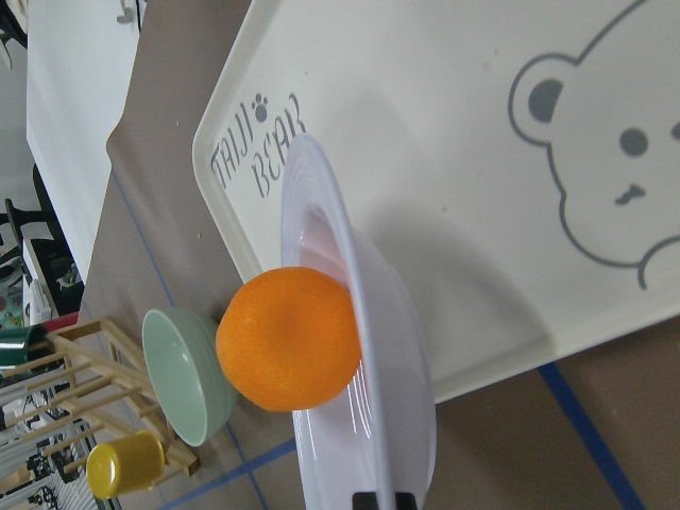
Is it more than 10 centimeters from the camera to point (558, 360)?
yes
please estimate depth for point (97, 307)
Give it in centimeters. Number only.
85.0
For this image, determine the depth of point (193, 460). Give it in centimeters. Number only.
64.1
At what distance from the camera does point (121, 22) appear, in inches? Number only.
28.6
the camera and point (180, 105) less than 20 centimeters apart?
no
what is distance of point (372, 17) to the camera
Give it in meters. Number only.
0.259
